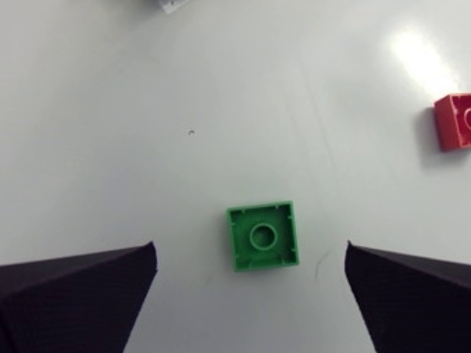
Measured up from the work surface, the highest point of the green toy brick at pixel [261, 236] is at 2.2 centimeters.
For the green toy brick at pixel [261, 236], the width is 3.2 centimeters.
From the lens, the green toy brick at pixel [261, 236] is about 15.4 centimeters away.
